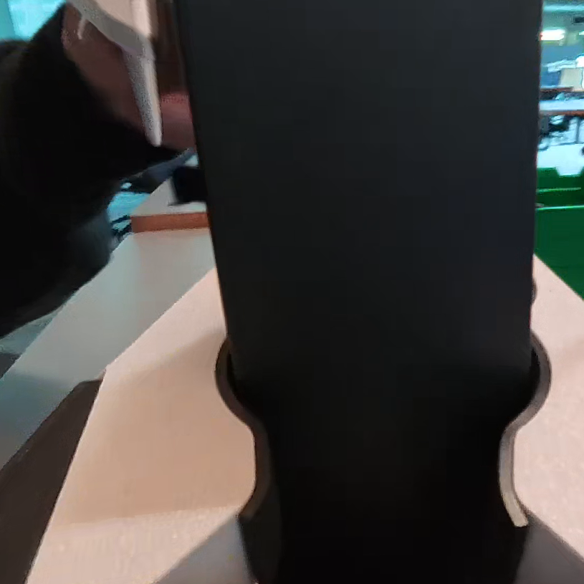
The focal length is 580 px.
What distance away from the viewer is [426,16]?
2.67 inches

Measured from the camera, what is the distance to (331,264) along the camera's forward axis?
80mm

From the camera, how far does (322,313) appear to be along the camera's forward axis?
83 millimetres

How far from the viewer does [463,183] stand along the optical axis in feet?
0.24

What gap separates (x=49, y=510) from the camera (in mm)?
75

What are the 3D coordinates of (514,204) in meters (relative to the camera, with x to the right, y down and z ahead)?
(0.031, -0.012, 0.074)

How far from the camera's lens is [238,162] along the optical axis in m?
0.08

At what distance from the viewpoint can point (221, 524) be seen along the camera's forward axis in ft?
0.23

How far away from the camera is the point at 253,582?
3.06 inches

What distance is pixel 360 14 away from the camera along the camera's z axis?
6.9 centimetres
